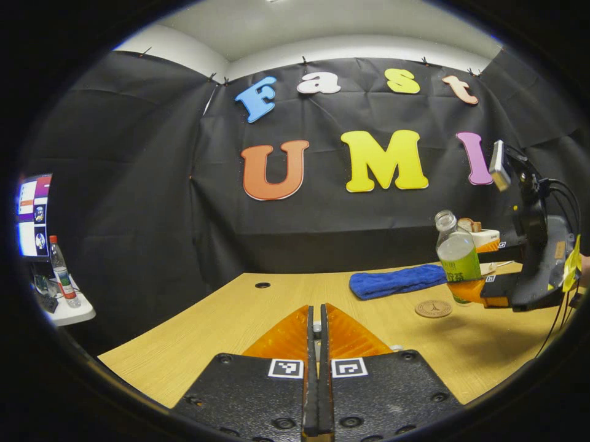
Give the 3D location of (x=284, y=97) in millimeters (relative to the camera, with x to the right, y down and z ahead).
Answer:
(-69, -702, 796)

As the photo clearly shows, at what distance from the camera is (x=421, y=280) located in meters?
0.423

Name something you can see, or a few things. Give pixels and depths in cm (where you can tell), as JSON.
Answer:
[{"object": "screen", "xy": [34, 215]}, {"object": "round brown coaster", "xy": [434, 308], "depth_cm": 29.4}, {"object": "bottle", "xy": [457, 256], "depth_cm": 17.6}, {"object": "folded blue cloth", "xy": [397, 282], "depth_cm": 43.1}]

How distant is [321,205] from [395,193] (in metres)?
0.285

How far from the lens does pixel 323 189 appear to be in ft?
2.345

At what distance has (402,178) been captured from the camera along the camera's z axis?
25.27 inches

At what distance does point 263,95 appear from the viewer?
823 millimetres

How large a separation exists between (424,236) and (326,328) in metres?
0.688

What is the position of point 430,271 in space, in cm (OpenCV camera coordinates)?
(39.5, 17.1, 45.4)

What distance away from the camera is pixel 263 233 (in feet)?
2.461

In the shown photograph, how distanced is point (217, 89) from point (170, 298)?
1325mm

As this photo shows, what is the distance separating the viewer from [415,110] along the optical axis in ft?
2.050

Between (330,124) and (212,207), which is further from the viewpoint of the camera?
(212,207)

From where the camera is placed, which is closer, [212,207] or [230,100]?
[212,207]

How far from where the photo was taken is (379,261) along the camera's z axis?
2.167ft

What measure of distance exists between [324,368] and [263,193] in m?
0.747

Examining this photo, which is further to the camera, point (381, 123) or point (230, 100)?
point (230, 100)

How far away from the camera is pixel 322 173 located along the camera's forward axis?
0.721 meters
